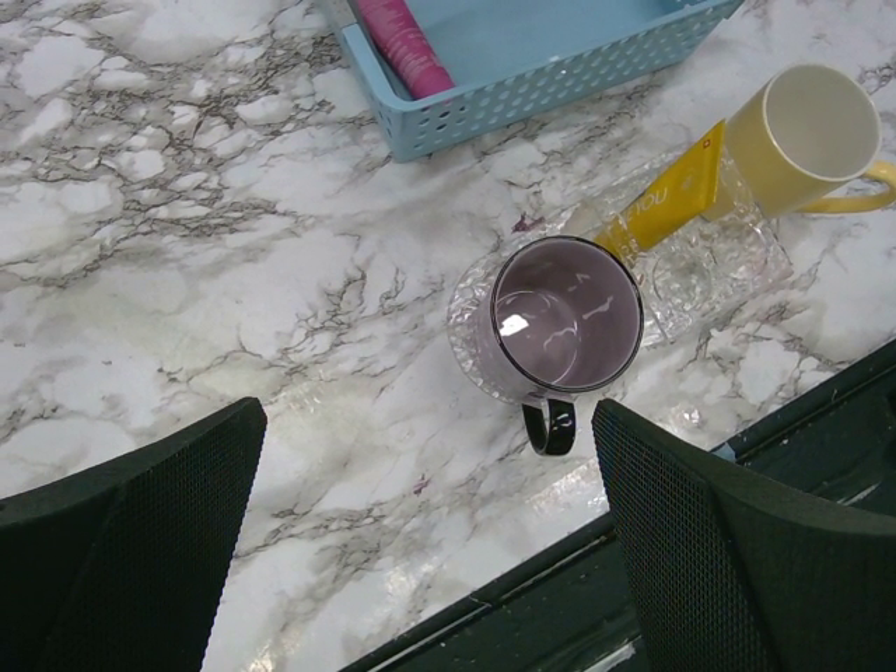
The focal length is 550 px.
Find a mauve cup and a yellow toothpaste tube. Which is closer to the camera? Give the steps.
Mauve cup: at (562, 315), depth ≈ 38.6 cm
Yellow toothpaste tube: at (682, 192), depth ≈ 28.4 cm
Depths: 28.4 < 38.6
Closer: yellow toothpaste tube
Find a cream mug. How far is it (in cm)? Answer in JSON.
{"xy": [804, 136], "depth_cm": 38.1}
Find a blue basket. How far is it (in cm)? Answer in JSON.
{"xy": [518, 77], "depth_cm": 34.4}
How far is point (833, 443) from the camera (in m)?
0.412
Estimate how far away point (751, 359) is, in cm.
41.5
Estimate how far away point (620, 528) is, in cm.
12.6
